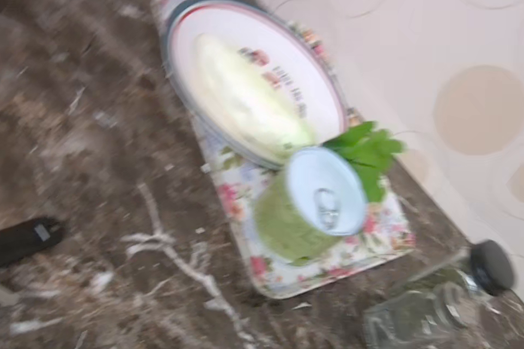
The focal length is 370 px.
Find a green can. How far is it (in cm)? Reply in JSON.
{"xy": [309, 208], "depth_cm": 26.7}
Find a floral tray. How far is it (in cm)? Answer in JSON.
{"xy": [385, 240], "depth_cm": 39.8}
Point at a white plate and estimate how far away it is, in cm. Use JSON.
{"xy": [225, 18], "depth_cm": 37.8}
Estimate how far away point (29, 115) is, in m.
0.249
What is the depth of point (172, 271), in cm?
25.8
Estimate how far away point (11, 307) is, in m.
0.201
